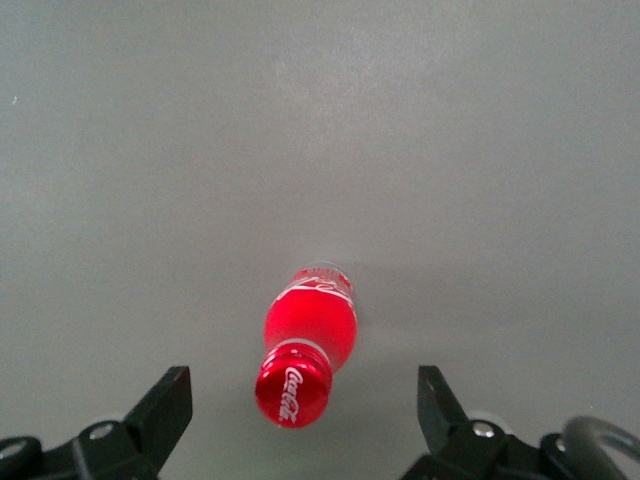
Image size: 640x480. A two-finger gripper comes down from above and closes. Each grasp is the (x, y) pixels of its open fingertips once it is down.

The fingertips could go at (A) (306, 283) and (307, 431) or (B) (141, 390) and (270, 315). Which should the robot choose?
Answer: A

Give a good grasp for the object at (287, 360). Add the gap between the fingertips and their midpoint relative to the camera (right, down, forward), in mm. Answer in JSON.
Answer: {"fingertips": [[242, 347], [356, 370]], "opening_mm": 49, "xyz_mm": [-10, 49, 160]}

